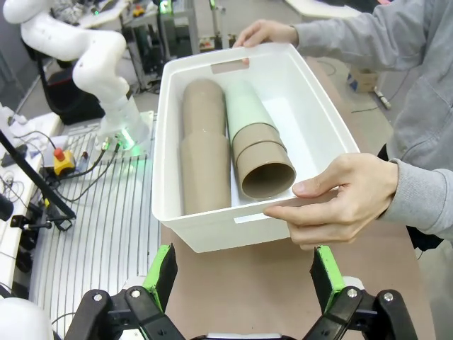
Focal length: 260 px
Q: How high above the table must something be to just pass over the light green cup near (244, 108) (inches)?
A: ~10.1 inches.
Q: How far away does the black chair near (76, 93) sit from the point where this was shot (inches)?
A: ~75.4 inches.
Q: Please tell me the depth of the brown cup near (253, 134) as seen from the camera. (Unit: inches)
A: ~14.8 inches.
